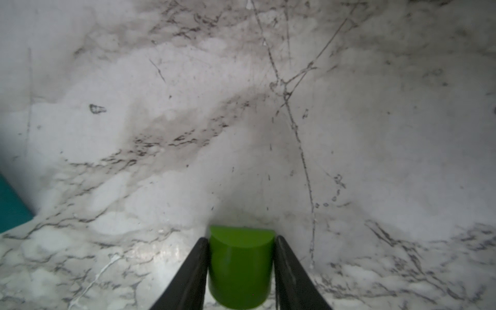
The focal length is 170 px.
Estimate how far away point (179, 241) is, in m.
0.10
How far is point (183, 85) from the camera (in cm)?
8.9
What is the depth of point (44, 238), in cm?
9.7
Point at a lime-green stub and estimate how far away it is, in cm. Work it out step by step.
Pixel: (241, 248)
Edges: (209, 266), (271, 270)
Apparent size = √((271 - 209)² + (270 - 266)²) = 62 px
True size ≈ 3.0 cm
Distance from the camera = focal length · true size / apparent size = 170 · 3.0 / 62 = 8.2 cm
